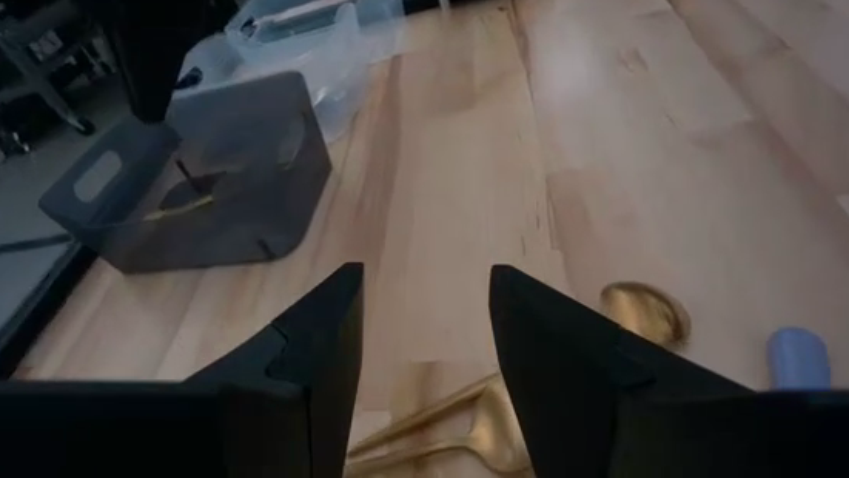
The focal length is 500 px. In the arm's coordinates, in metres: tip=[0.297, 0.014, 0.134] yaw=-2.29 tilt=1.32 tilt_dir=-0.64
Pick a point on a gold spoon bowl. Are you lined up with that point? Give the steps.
Gold spoon bowl: at (644, 310)
Where the gripper would land if it went straight down: below the picture
Offset right in the picture: about 0.078 m
Offset up in the picture: about 0.088 m
Picture right, in the arm's axes = (cos(yaw), sin(yaw)) = (cos(-2.29), sin(-2.29)) = (-0.659, -0.752)
Picture up, in the arm's axes = (-sin(yaw), cos(yaw)) = (0.752, -0.659)
Move = offset right * picture right + offset up * picture up = 0.078 * (-0.659, -0.752) + 0.088 * (0.752, -0.659) = (0.015, -0.117) m
Target = tip + move = (0.297, 0.014) + (0.015, -0.117) = (0.312, -0.103) m
Distance to move = sqrt(0.015^2 + (-0.117)^2) = 0.118 m
Lined up (within 0.02 m)? 0.118 >= 0.02, so no
